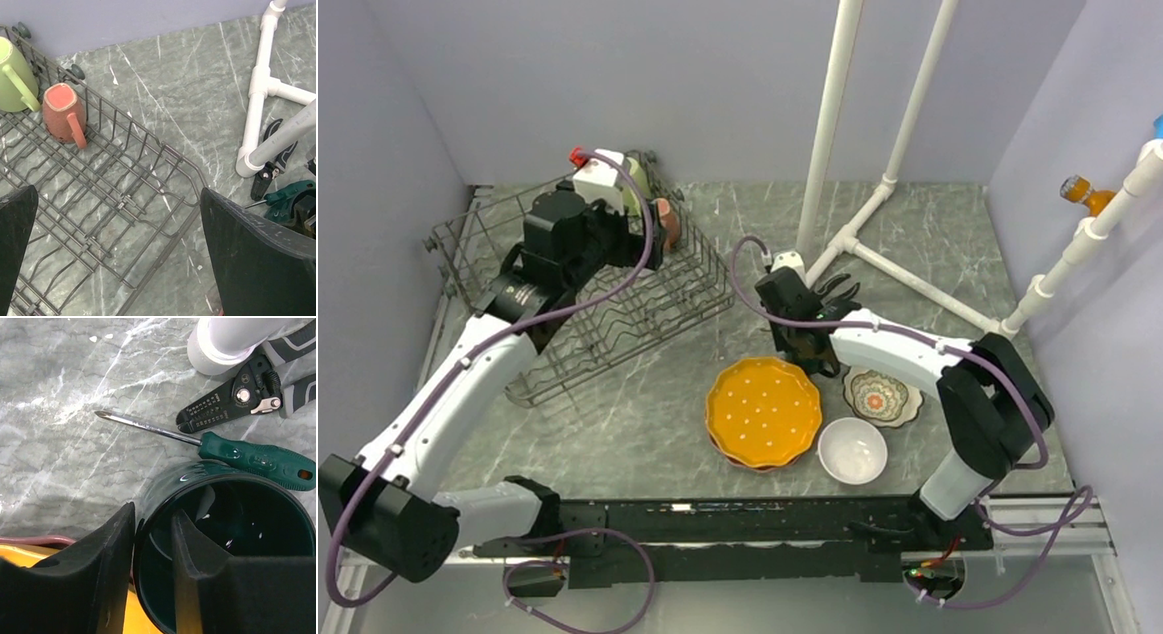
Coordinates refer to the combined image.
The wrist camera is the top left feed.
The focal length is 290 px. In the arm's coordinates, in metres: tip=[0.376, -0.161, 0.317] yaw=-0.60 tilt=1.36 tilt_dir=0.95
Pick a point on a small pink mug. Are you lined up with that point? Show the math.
Small pink mug: at (59, 112)
Where the gripper would land if lowered vertically: (107, 264)
Gap right in the image ~ -0.076 m
Gap up in the image ~ 0.189 m
Image right, in the arm's axes = (cos(yaw), sin(yaw)) = (cos(-0.60), sin(-0.60)) = (0.825, -0.565)
Image up, in the arm's axes = (-sin(yaw), cos(yaw)) = (0.565, 0.825)
Move = gap right * image right + gap up * image up = -0.076 * (0.825, -0.565) + 0.189 * (0.565, 0.825) = (0.044, 0.199) m
Target = tip + move = (0.376, -0.161) + (0.044, 0.199) = (0.420, 0.038) m
Distance to move = sqrt(0.044**2 + 0.199**2) = 0.204 m
Lined up (within 0.02 m)? 0.204 >= 0.02, so no
